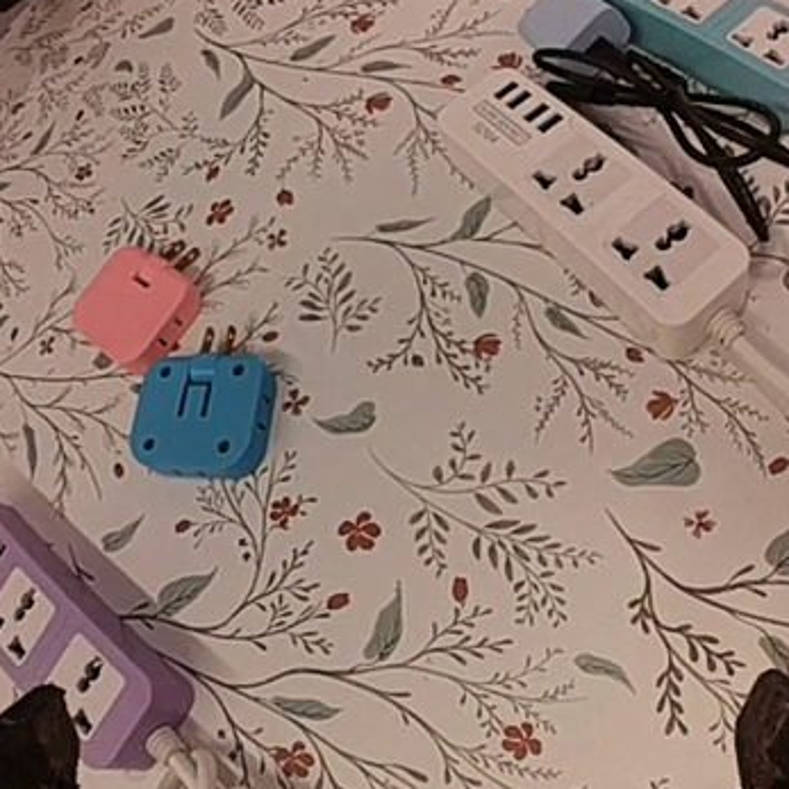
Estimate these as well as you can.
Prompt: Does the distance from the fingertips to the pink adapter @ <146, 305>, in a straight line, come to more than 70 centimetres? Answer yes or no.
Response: no

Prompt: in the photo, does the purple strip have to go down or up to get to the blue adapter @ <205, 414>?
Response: up

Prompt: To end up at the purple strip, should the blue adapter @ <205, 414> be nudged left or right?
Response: left

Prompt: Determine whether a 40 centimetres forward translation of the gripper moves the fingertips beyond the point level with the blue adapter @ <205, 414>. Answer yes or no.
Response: yes

